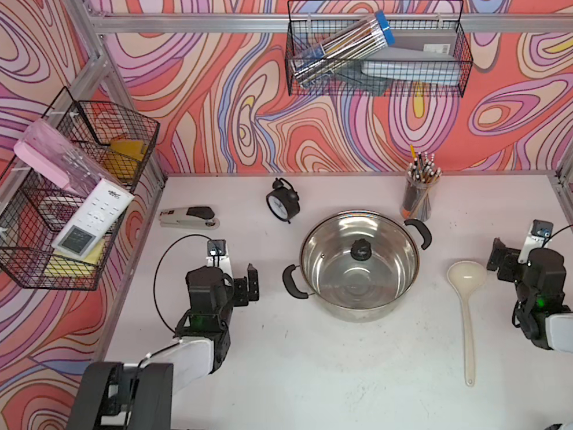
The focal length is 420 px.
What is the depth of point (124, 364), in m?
0.492
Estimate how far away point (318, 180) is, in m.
1.267
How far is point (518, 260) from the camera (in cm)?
84.4
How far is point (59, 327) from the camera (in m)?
0.828
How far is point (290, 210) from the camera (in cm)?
107.0
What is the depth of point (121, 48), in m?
0.967
